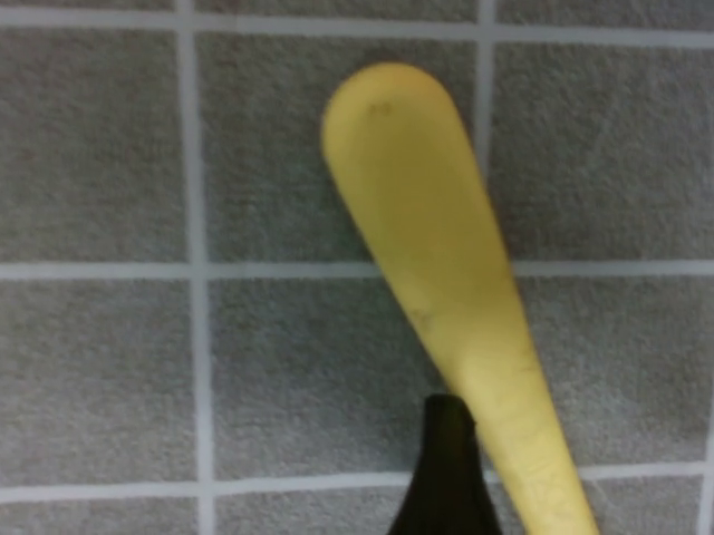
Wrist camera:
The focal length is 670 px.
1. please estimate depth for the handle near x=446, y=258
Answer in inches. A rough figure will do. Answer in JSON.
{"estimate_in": 5}
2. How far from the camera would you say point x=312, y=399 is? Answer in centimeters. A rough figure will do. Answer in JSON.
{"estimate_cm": 13}
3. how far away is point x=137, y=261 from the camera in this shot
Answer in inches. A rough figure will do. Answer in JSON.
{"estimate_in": 5}
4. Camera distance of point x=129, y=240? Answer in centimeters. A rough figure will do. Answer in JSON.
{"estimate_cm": 12}
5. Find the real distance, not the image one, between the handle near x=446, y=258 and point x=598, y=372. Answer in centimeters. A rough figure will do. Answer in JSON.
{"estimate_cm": 5}
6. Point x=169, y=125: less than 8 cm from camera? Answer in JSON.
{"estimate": false}
